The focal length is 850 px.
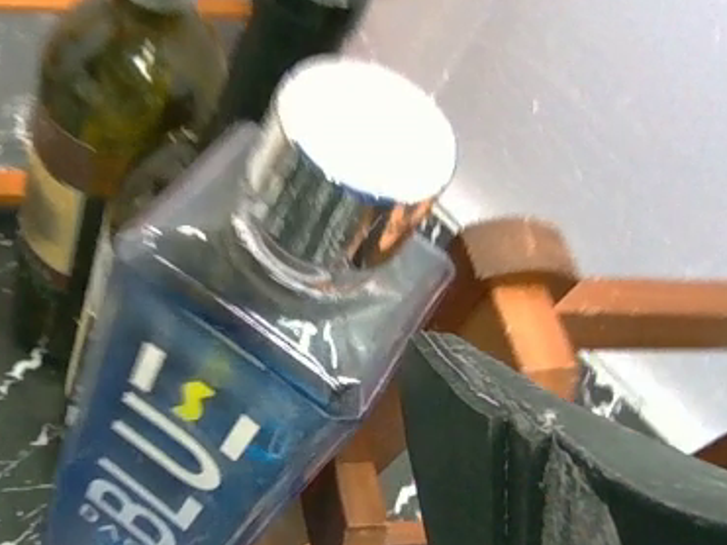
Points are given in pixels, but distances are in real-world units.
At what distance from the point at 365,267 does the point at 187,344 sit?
4.0 centimetres

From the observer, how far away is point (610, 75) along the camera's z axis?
526 mm

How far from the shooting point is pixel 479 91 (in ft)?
1.91

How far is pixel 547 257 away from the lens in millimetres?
214

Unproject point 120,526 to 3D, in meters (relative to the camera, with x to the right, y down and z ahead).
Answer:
(-0.071, 0.074, 0.240)

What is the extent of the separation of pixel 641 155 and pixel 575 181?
4.6 centimetres

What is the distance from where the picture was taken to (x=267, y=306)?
0.16m

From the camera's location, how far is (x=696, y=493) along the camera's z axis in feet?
0.27

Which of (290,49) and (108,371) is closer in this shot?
(108,371)

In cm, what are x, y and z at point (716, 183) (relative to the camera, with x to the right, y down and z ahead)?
(19.4, -5.1, 51.6)

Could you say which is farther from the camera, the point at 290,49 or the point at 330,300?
the point at 290,49

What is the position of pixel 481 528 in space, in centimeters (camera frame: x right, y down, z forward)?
(1.5, 3.3, 11.5)

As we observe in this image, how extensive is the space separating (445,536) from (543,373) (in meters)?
0.08

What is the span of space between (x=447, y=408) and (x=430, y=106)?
0.06 m

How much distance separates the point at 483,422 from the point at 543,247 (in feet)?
0.36

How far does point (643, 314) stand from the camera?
242mm

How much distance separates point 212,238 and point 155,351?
2.9cm

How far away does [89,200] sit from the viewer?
0.32 metres

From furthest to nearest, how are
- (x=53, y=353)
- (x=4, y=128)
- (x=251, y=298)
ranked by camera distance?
(x=4, y=128)
(x=53, y=353)
(x=251, y=298)

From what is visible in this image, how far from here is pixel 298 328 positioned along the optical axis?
16.2cm

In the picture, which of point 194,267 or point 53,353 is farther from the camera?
point 53,353

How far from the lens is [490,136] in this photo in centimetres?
59.4

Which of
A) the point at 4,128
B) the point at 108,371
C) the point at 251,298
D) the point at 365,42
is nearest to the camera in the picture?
the point at 251,298
